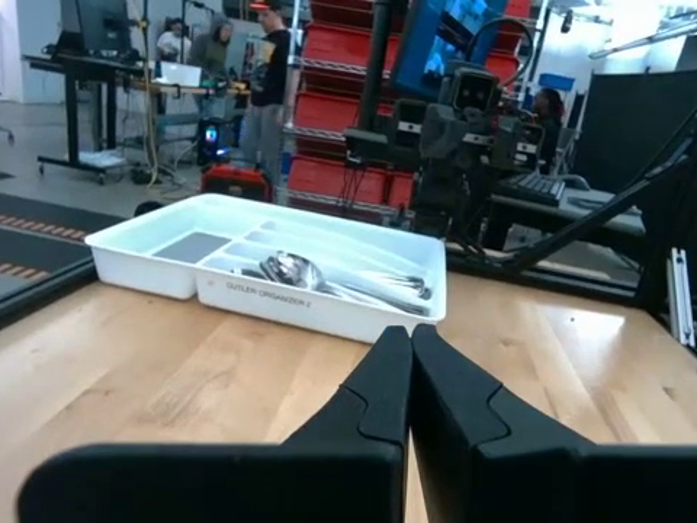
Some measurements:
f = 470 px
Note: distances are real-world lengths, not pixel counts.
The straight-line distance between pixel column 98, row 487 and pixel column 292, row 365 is 16 in.
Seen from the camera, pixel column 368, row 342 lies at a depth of 19 in.
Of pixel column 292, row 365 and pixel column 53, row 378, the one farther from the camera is pixel column 292, row 365.
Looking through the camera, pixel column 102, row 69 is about 162 in away.
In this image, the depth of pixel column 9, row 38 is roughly 175 in.
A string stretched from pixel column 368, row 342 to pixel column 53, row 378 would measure 11 in.
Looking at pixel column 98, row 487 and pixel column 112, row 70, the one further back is pixel column 112, row 70.
